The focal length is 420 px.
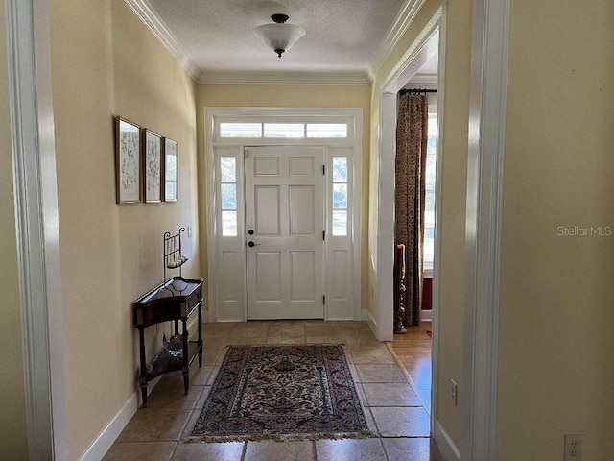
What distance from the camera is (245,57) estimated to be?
405 centimetres

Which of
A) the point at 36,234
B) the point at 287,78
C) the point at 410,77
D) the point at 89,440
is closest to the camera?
the point at 36,234

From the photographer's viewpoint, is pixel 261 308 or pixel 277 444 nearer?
pixel 277 444

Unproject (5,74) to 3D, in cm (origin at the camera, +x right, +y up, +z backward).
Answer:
(-98, 51, -136)

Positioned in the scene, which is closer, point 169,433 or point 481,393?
point 481,393

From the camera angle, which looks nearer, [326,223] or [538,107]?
[538,107]

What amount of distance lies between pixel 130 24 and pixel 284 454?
2856 millimetres

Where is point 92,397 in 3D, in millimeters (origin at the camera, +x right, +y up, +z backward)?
(-1137, -882, -2219)

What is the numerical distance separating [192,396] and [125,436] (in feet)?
1.94

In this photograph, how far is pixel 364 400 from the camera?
9.76 feet

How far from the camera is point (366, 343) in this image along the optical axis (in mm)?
4145

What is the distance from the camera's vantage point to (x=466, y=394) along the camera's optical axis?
1.67 m

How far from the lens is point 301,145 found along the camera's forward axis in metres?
4.74

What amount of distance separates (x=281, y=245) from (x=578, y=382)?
11.6 feet

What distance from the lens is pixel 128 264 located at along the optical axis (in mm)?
2697

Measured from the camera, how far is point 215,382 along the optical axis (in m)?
3.27

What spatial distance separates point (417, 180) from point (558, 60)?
3.10 meters

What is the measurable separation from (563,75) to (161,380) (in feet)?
10.7

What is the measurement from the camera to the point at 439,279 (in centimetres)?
245

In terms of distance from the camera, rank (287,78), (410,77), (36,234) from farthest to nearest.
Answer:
(287,78) → (410,77) → (36,234)

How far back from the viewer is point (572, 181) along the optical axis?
155cm

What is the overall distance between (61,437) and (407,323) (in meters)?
3.80

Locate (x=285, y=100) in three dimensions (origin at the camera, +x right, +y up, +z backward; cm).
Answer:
(-24, 146, -469)
